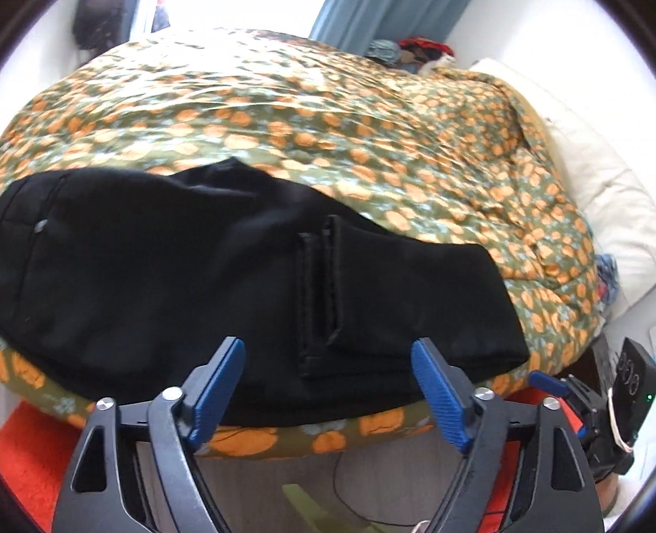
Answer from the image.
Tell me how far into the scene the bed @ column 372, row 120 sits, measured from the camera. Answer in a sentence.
The bed @ column 372, row 120 has a depth from the camera of 0.560 m.

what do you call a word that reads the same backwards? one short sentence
It's called a palindrome.

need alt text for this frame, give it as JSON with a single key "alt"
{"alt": "Two gripper jaws with blue pads in front of a folded black garment on a bed with a leafy orange and green cover"}

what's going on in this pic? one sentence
A gripper with blue-padded jaws is facing a bed where a dark folded garment lies on a patterned orange and green cover.

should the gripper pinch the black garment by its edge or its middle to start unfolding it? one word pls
Edge

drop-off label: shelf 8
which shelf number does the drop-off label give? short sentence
The drop-off label says shelf 8.

